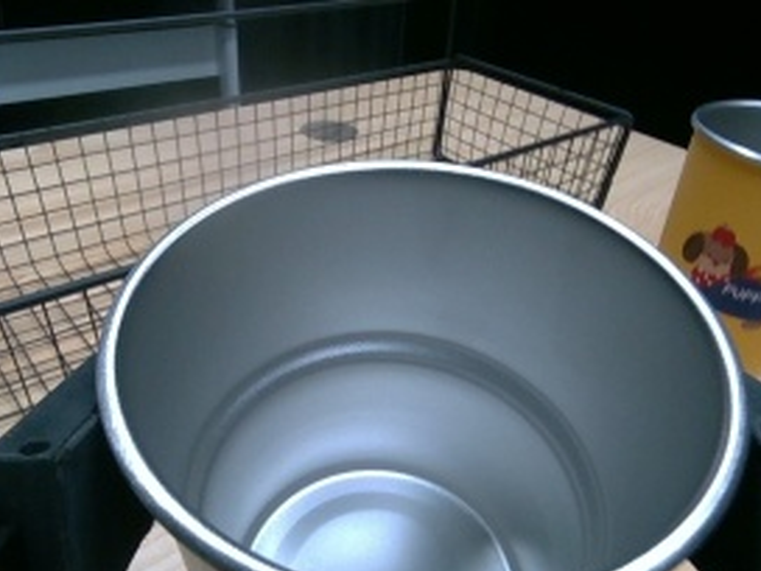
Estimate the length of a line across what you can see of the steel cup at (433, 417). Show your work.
Actual span ≈ 6.3 cm
Endpoints: (104, 417), (745, 417)
Span in the image = 745 - 104 = 641 px
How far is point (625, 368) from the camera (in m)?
0.08
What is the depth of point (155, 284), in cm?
7.7
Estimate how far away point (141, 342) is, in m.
0.07
